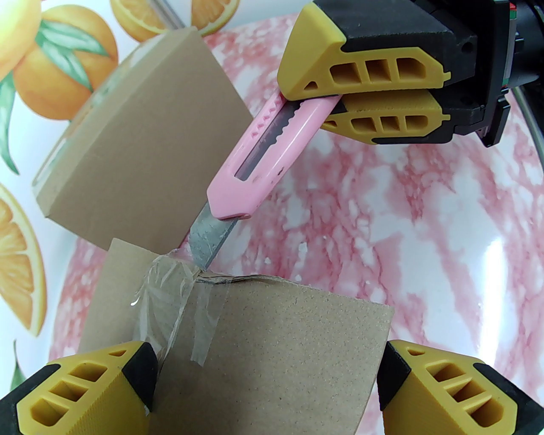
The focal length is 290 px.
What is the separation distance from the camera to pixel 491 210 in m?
0.21

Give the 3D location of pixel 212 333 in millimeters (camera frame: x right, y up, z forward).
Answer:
(-18, -39, 91)

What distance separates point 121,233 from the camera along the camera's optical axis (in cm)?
25.5

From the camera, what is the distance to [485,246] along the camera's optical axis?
20.1cm

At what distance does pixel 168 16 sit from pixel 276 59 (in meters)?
0.41

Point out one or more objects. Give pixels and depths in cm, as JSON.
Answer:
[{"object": "pink knife", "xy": [272, 157], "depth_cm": 10.1}]

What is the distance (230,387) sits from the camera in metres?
0.08

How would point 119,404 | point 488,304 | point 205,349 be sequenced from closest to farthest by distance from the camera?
1. point 119,404
2. point 205,349
3. point 488,304

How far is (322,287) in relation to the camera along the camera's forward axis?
0.819ft

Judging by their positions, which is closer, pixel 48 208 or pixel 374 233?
pixel 48 208

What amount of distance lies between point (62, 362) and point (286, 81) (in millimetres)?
127

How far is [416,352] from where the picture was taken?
0.250 feet

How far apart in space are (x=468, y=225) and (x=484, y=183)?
55 millimetres

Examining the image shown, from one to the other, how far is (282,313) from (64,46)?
0.61 meters

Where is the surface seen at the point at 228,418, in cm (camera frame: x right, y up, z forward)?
(-1.2, -6.5, 7.5)

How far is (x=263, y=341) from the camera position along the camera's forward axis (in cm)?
8.4

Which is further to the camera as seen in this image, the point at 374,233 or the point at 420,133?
the point at 374,233

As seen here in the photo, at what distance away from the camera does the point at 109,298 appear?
0.387 ft
